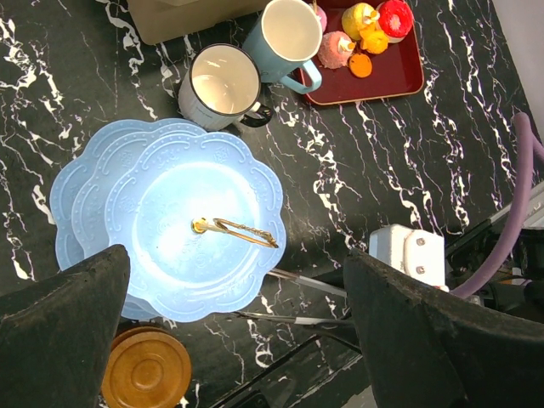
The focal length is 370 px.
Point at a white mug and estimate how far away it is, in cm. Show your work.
Pixel: (221, 82)
Edges: (179, 90), (260, 83)
Size in the image = √((260 - 179)² + (90 - 83)²) = 81 px
True size ≈ 10.1 cm
Distance from the camera = focal length · true size / size in the image = 370 · 10.1 / 81 = 46.1 cm
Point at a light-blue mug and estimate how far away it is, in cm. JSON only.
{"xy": [280, 46], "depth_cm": 44.8}
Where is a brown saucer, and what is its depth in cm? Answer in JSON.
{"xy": [145, 382], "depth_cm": 45.7}
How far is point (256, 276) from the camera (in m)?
0.321
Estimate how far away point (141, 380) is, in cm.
45.5
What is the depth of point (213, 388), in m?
0.517
